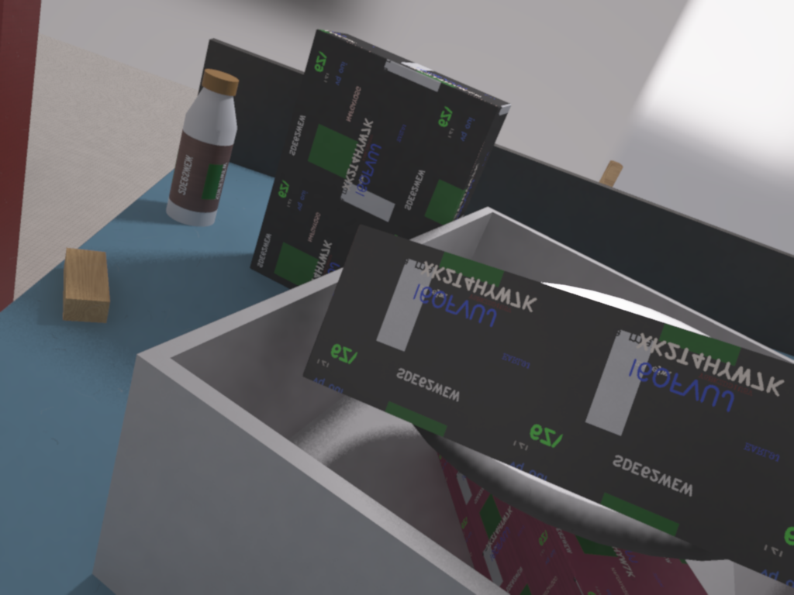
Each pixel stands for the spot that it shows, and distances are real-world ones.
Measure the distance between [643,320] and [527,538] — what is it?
0.446ft

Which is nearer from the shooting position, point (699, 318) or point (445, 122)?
point (445, 122)

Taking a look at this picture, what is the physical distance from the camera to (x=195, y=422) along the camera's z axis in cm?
21.5

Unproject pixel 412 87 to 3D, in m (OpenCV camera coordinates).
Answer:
(0.011, -0.156, 0.460)

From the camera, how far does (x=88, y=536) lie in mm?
284

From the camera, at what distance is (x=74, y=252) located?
451 millimetres

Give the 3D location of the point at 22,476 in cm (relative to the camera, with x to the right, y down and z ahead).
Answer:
(-18.1, 8.6, 29.9)

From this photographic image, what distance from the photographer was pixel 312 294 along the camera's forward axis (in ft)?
0.998

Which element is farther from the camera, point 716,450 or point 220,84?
point 220,84

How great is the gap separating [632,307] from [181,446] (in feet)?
1.145

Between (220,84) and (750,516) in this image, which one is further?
(220,84)

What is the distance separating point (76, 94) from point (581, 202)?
139.37 inches

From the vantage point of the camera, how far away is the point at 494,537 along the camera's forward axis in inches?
13.04

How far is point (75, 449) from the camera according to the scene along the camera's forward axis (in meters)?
0.323

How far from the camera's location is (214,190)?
1.924 feet

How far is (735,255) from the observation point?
2.766 ft

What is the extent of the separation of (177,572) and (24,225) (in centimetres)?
227.4
